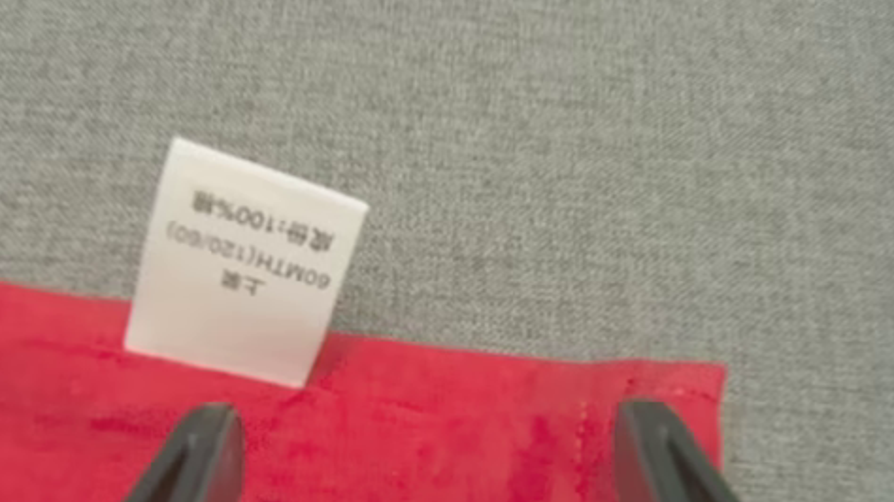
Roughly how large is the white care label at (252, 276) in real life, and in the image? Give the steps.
Actual size: about 2.6 cm
Endpoints: (145, 241), (335, 303)
Apparent size = sqrt((335 - 145)^2 + (303 - 241)^2) = 200 px
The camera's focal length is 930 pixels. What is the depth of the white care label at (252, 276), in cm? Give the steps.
Depth = focal length * actual size / apparent size = 930 * 2.6 / 200 = 12.1 cm
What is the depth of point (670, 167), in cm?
16.4
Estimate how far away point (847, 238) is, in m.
0.161
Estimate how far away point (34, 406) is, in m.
0.134
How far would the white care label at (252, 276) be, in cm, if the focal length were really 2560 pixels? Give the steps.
Depth = focal length * actual size / apparent size = 2560 * 2.6 / 200 = 33.3 cm
